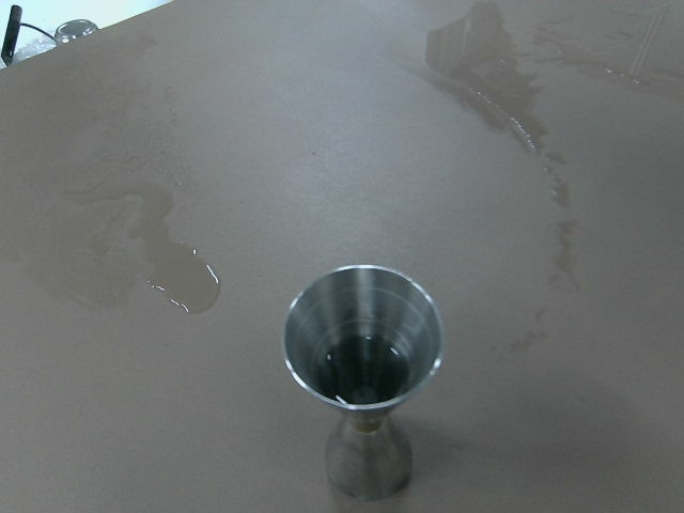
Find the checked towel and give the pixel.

not in view

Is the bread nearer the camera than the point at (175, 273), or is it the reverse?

not in this picture

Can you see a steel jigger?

yes

